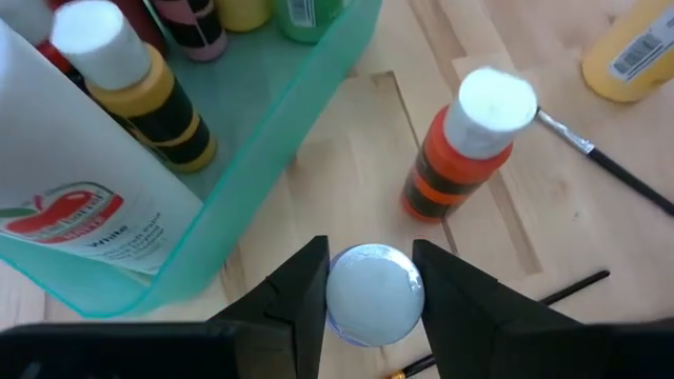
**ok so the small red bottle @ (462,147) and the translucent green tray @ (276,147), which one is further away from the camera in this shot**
The translucent green tray, it's more distant.

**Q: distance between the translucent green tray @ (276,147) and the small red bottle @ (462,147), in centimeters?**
It comes to 9.5 cm.

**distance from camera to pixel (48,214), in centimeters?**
9.5 cm or so.

